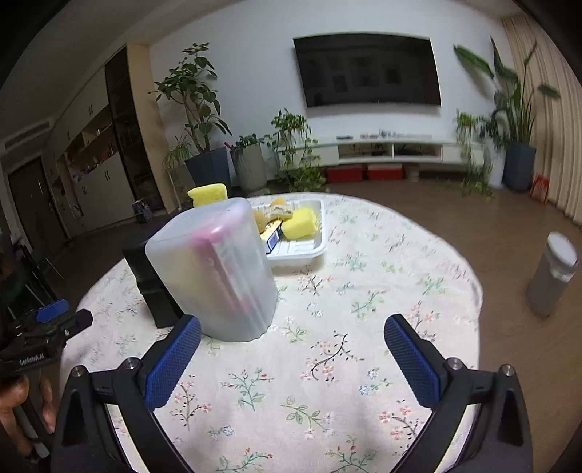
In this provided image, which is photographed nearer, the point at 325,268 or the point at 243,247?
the point at 243,247

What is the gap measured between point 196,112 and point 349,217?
2.17m

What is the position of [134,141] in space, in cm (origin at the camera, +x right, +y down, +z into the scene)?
(-178.9, -126.6, 183.2)

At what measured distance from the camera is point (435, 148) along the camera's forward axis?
5.205ft

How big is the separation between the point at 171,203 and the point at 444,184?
290.7 centimetres

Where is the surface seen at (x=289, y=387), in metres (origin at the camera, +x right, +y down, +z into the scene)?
(-0.002, 0.117, 0.168)

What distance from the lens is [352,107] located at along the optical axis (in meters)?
1.70

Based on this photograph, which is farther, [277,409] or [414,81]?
[414,81]

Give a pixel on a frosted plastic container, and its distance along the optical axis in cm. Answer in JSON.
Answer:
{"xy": [214, 269], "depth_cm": 17.4}

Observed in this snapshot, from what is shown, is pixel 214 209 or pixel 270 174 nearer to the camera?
pixel 214 209

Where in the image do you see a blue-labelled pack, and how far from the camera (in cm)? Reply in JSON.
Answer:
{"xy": [270, 236], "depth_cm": 34.7}

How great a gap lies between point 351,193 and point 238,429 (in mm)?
1774

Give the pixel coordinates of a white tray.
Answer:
(306, 251)

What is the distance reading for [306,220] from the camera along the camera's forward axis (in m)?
0.35

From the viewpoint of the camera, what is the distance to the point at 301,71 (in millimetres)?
1550

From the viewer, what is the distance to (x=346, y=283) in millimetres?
265

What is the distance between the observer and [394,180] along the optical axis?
1.85m

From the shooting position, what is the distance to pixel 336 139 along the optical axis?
5.748 feet

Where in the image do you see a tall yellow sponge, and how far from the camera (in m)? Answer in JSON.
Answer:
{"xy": [207, 195], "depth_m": 0.328}

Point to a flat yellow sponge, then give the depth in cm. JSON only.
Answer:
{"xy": [300, 223], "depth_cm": 35.7}

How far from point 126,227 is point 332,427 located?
3.12m

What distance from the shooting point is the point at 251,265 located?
0.20 m

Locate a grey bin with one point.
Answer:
[552, 278]
